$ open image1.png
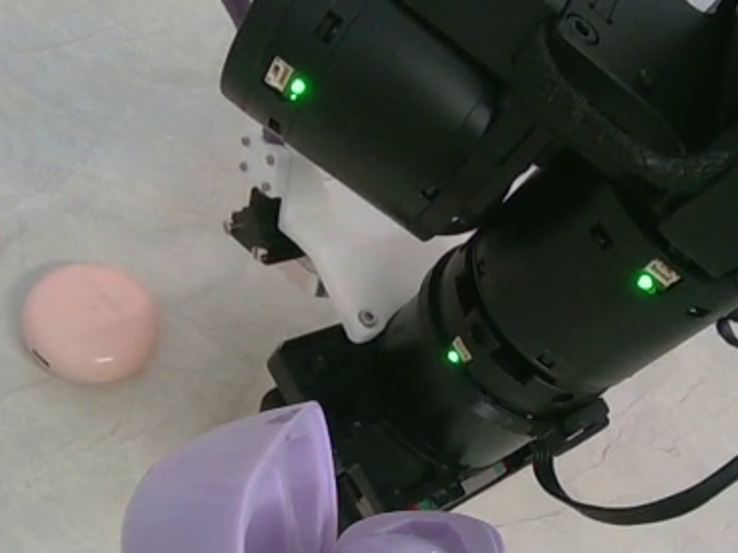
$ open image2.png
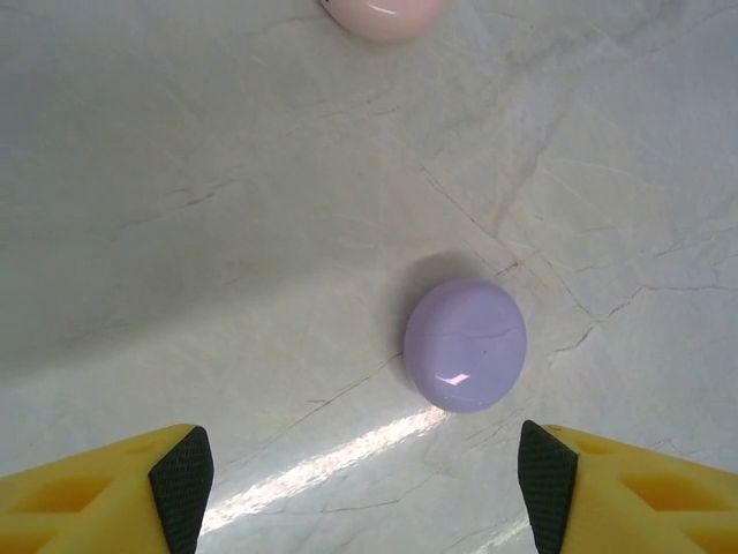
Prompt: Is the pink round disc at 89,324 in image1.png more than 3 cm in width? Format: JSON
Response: {"answer": true}

